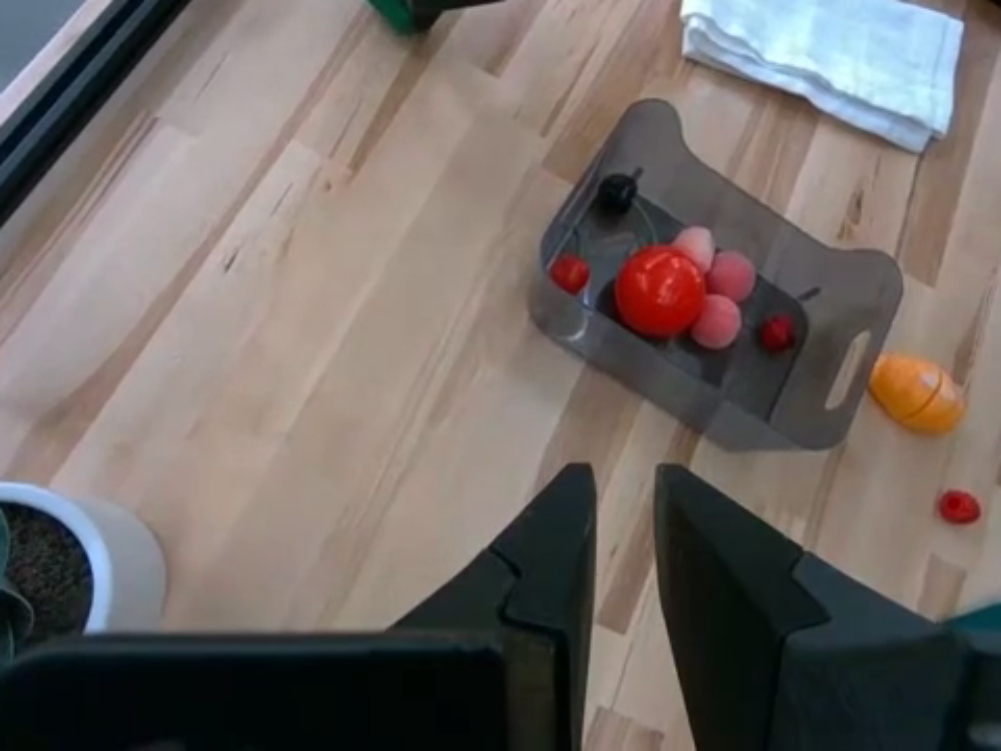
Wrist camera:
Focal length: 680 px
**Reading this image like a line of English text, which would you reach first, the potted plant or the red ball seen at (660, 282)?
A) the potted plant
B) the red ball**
A) the potted plant

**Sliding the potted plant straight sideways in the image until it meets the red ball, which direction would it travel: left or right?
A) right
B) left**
A) right

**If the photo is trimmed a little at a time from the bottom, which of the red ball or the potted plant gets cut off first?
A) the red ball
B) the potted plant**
B) the potted plant

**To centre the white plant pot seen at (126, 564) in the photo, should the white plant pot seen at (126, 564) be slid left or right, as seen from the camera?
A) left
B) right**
B) right

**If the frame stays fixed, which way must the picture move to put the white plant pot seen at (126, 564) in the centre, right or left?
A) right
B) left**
A) right

